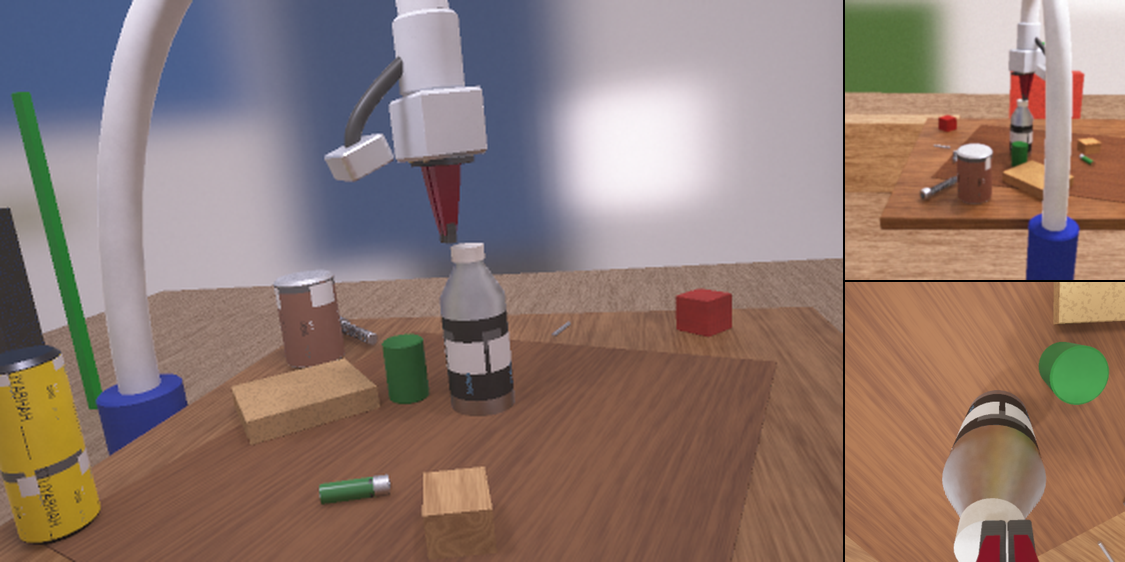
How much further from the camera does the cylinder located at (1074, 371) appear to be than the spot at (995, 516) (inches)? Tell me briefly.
Around 2.6 inches, I think.
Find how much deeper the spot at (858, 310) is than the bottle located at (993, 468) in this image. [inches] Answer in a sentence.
Depth difference is 3.8 inches.
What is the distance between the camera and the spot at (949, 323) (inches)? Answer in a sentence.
Its depth is about 8.4 inches.
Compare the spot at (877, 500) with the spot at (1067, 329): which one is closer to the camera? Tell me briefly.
The spot at (1067, 329), I think.
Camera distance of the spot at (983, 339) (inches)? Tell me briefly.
Somewhere near 8.5 inches.
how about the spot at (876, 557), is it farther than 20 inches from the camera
no
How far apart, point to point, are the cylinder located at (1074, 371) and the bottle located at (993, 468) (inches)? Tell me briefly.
Approximately 3.6 inches.
